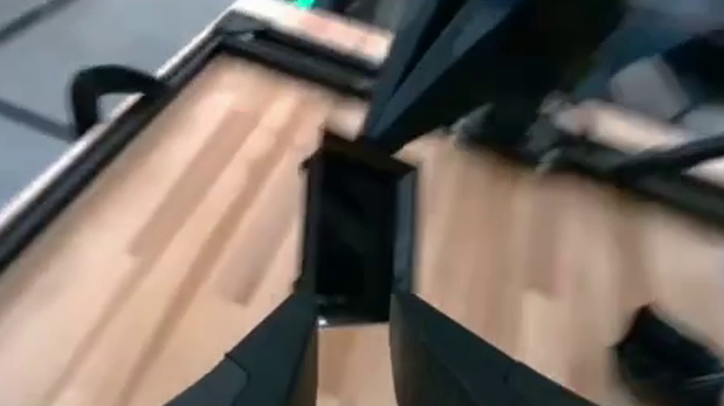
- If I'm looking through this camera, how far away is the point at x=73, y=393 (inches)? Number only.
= 13.4
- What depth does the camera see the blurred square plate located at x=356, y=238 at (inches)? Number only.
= 6.6
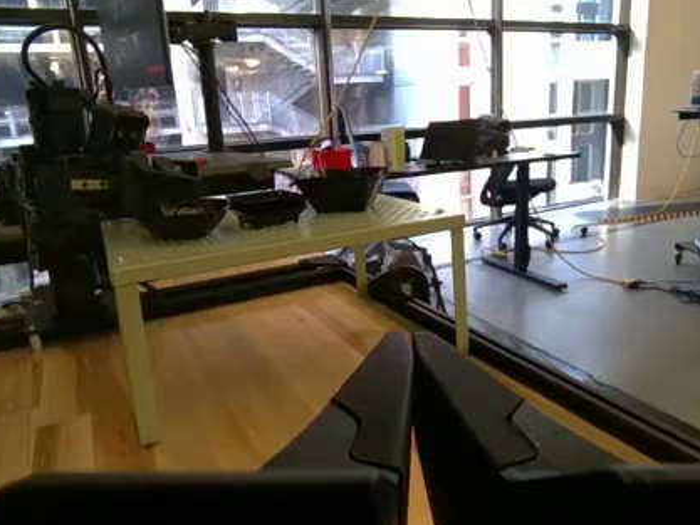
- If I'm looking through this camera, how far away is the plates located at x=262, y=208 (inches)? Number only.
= 21.2
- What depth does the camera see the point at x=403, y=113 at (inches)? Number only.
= 154.4
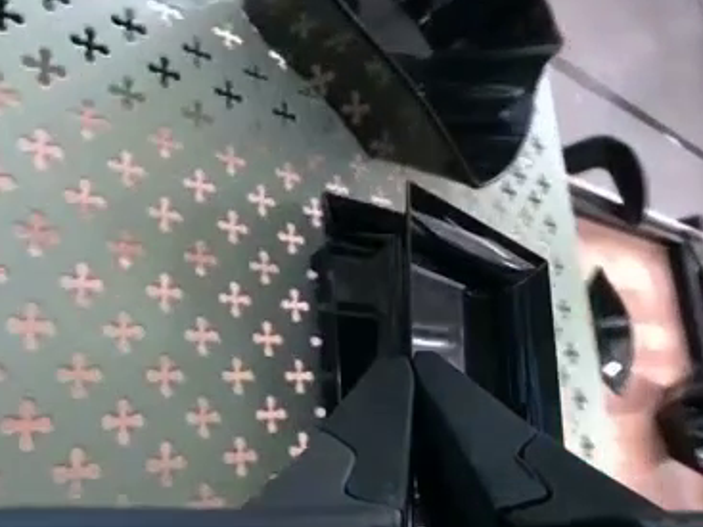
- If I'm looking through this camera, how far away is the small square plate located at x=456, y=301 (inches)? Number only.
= 6.3
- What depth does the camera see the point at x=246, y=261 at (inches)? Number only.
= 5.3
